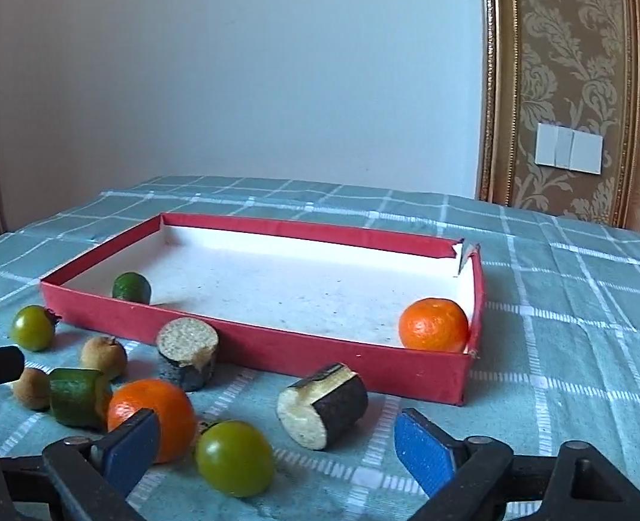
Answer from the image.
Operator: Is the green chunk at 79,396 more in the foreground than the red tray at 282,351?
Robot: Yes.
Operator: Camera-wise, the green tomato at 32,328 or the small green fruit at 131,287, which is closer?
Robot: The green tomato is nearer.
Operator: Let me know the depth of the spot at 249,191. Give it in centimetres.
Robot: 72.2 centimetres, roughly.
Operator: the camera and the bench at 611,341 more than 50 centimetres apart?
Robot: No.
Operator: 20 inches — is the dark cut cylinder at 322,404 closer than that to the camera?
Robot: Yes.
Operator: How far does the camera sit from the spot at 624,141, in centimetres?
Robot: Maybe 83.5 centimetres.
